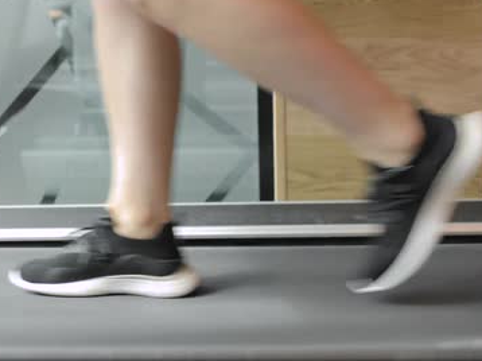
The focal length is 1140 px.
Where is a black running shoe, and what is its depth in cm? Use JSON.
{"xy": [111, 267], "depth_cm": 160.1}
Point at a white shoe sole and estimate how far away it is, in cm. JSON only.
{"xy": [117, 284], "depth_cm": 161.0}
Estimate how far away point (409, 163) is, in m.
1.386
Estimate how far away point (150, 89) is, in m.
1.527
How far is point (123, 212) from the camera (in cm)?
157.4
